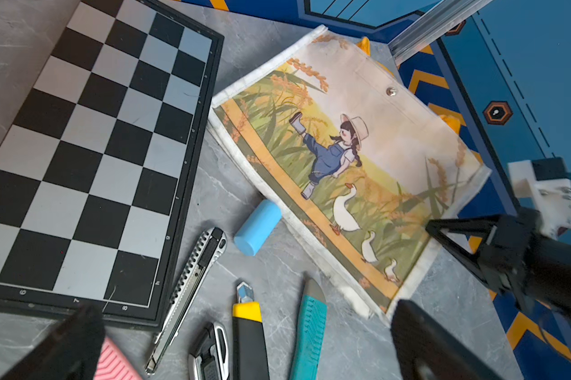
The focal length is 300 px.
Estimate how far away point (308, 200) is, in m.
0.383
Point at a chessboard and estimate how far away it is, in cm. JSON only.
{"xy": [67, 233], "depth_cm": 23.6}
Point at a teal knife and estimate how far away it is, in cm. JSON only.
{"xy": [312, 314], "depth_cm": 34.4}
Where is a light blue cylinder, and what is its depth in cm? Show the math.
Position in the image: (257, 227)
Edges: (240, 250), (275, 204)
Size in pixels = √((275 - 240)² + (250 - 204)²) = 58 px
Physical size ≈ 6.4 cm
Distance from the camera = focal length · physical size / size in pixels = 300 · 6.4 / 58 = 33.1 cm
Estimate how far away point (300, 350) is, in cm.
32.5
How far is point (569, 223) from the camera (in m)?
0.297
